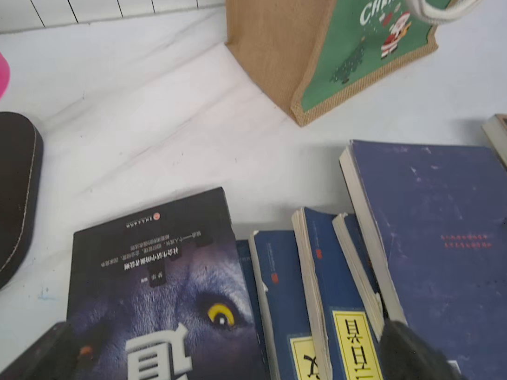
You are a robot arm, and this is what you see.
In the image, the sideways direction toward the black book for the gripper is left.
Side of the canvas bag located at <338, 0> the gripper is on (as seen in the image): left
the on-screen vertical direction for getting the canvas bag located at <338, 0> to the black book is down
